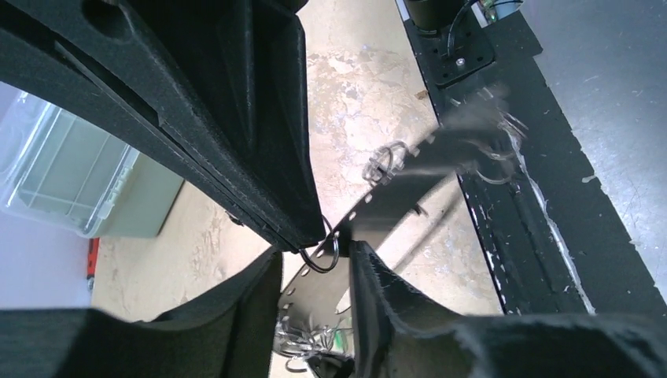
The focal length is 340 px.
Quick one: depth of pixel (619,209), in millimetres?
About 283 millimetres from the camera.

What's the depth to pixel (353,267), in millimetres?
It's about 138 millimetres away.

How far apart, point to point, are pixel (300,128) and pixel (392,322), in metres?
0.071 metres or so.

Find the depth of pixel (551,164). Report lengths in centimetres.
Approximately 31.9 centimetres.

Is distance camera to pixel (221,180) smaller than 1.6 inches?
Nope

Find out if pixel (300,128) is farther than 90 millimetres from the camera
Yep

